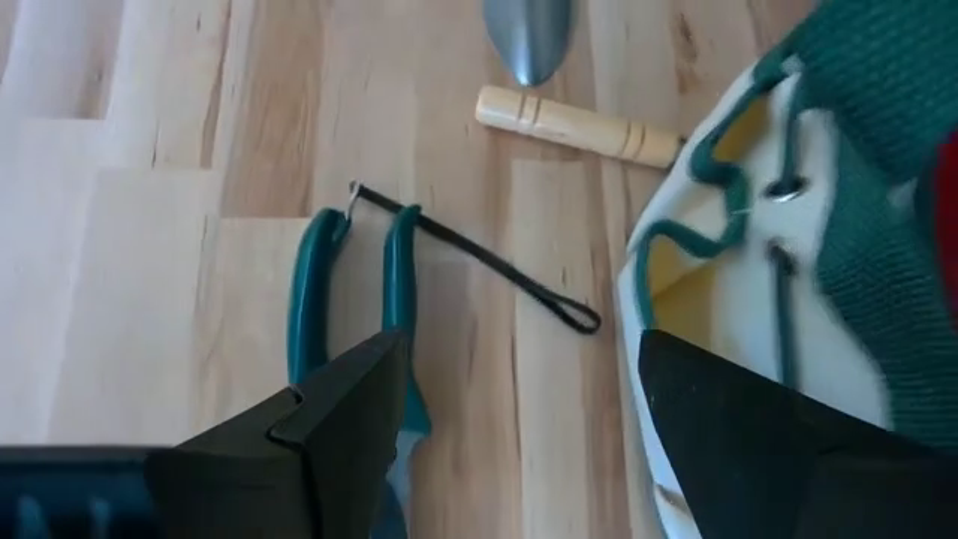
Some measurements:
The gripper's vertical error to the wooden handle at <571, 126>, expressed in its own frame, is 43 mm up.
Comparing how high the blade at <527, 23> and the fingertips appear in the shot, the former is higher.
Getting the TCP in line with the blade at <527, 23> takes 12 mm to the right and 91 mm up.
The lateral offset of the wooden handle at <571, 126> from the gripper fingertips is 30 mm to the right.
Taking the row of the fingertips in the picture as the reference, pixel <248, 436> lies below it.
